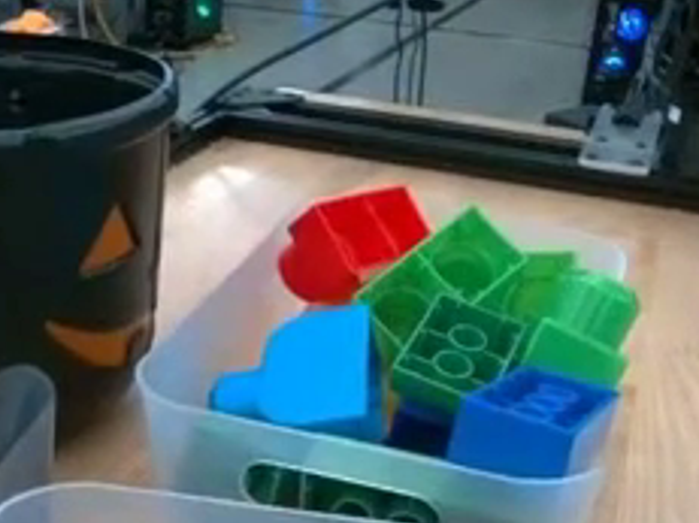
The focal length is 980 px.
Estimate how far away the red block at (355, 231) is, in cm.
41.7
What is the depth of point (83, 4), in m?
4.40
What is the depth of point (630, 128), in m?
0.76
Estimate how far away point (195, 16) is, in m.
4.74
